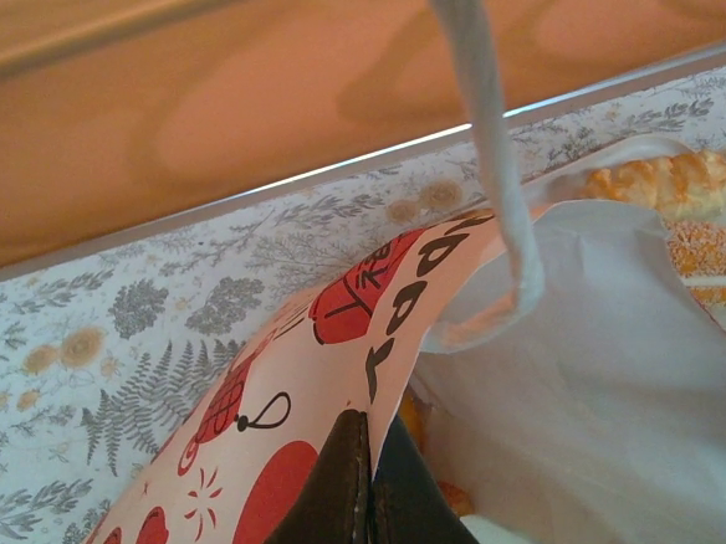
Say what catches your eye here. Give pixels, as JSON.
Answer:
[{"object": "white cord handle", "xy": [497, 169]}]

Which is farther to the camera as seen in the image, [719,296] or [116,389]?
[116,389]

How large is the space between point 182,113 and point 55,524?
0.35 metres

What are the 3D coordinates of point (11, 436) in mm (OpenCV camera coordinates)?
(-290, 136, 395)

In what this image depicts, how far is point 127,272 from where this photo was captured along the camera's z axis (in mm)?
475

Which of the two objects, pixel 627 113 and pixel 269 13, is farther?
pixel 627 113

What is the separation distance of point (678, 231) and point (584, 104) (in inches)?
8.82

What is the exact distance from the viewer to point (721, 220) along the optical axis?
37.5 cm

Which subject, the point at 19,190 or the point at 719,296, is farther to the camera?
the point at 19,190

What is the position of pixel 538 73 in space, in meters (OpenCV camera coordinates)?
(0.184, -0.208, 0.505)

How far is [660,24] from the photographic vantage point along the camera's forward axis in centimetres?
49.1

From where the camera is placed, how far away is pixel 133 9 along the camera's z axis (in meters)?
0.37

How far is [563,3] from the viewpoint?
0.45m

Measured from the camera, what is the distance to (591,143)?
1.511 ft

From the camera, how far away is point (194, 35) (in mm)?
400

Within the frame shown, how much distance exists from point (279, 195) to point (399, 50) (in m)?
0.18

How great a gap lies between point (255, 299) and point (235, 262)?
0.05m

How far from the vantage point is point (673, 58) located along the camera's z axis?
20.21 inches
